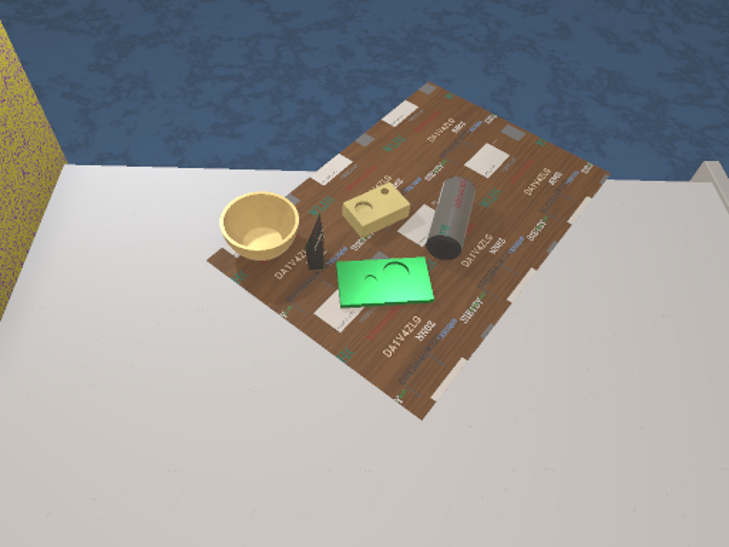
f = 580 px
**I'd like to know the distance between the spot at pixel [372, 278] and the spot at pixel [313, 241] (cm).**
9.9 cm

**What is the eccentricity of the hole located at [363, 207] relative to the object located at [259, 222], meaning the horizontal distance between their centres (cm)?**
16.0 cm

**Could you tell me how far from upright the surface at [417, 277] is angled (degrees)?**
90 deg

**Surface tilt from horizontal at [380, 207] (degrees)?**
0 deg

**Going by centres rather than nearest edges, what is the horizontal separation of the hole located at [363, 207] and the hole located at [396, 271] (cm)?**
11.5 cm

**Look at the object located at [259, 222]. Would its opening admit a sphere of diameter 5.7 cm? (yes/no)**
Yes

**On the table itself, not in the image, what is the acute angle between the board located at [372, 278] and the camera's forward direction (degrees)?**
79 deg

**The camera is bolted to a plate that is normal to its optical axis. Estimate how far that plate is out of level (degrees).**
36 deg

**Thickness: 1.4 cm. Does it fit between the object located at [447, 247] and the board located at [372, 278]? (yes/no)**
No

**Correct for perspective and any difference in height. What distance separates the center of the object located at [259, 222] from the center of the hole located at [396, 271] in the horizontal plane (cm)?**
20.3 cm

